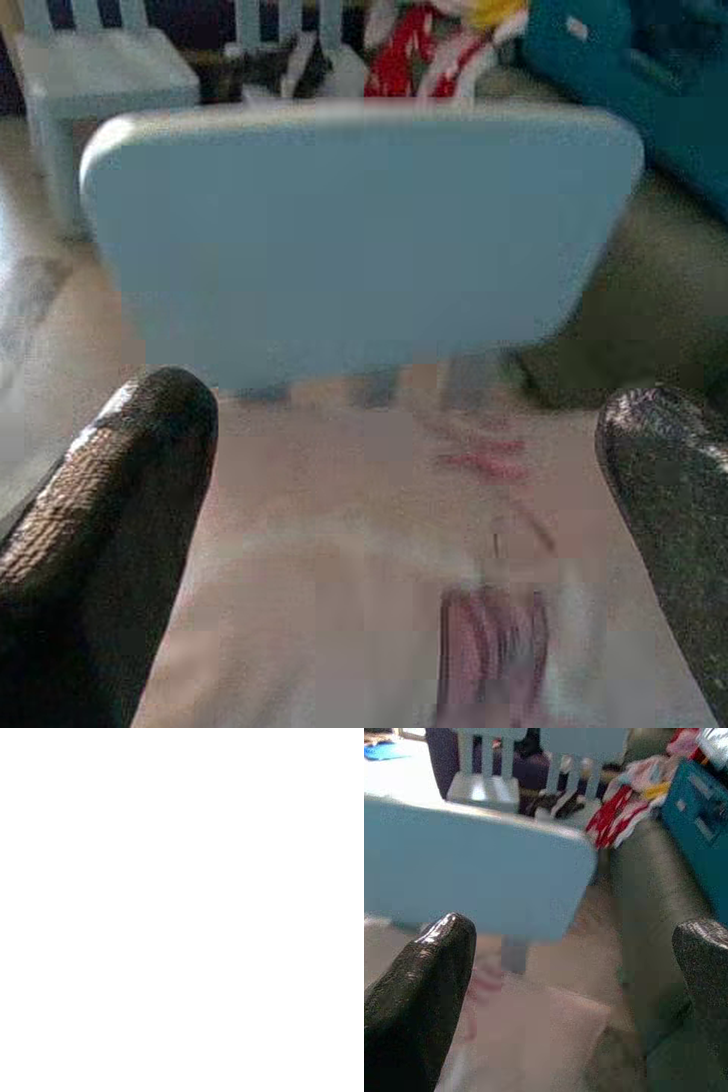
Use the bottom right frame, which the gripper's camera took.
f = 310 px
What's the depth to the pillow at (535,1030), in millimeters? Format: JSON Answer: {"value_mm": 393}
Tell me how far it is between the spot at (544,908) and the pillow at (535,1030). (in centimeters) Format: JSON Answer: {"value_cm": 16}
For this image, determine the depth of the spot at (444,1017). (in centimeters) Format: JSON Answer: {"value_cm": 8}
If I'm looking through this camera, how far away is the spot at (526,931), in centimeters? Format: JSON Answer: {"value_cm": 46}
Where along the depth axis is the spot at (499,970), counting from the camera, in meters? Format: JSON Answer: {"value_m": 0.45}
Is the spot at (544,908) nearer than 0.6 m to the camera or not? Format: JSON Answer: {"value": true}
